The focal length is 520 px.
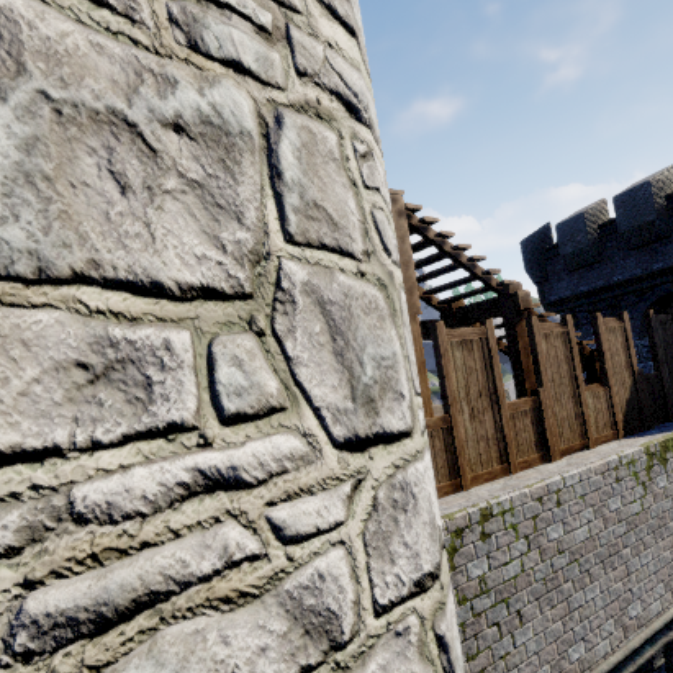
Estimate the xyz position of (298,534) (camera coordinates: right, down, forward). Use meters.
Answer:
(-0.13, 0.66, 1.72)

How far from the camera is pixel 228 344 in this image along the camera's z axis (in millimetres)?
1642

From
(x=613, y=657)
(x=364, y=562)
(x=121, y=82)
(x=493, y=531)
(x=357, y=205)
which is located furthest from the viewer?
(x=613, y=657)

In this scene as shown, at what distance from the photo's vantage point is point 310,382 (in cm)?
190

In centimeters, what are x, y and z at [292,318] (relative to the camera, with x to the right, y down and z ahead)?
(-16, -6, 189)

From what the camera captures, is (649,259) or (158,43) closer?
(158,43)

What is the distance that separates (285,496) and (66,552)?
0.70 metres

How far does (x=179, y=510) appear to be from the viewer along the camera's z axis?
1.40m

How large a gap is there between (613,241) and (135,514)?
19895 mm

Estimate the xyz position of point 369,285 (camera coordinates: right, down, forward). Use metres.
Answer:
(0.14, -0.22, 2.30)

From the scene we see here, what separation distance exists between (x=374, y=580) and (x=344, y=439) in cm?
55

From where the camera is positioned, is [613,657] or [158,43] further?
[613,657]

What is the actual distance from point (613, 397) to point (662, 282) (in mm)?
9757

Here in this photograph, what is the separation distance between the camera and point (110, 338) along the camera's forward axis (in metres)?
1.35

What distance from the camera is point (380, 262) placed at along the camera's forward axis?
2.41 m

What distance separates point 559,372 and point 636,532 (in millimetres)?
2580

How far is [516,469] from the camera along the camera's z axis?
7.35 metres

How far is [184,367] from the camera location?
1.50 m

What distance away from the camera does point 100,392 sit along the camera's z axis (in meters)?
1.30

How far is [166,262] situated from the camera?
1.52m

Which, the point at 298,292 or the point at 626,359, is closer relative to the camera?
the point at 298,292

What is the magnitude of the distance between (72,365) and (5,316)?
181 mm

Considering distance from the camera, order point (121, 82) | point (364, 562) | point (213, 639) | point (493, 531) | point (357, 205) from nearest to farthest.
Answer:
point (213, 639) < point (121, 82) < point (364, 562) < point (357, 205) < point (493, 531)
